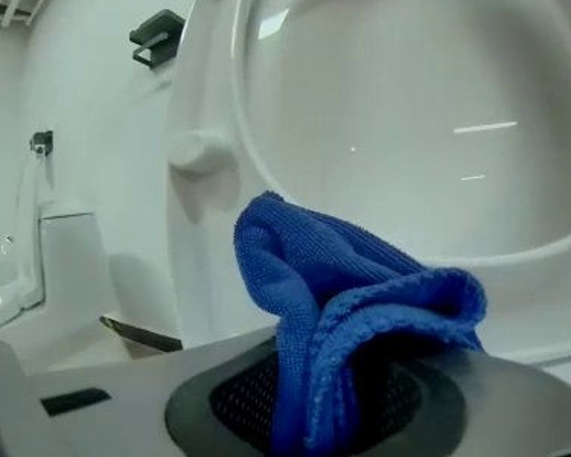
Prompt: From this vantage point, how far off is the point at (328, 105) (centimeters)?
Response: 17.5 centimeters

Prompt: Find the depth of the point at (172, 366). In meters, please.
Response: 0.071 meters

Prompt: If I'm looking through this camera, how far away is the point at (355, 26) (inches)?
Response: 6.2 inches

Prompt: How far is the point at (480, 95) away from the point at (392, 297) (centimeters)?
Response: 16.8 centimeters

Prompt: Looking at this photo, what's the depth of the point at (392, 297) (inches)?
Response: 3.1 inches

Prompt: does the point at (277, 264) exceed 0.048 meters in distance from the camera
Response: yes

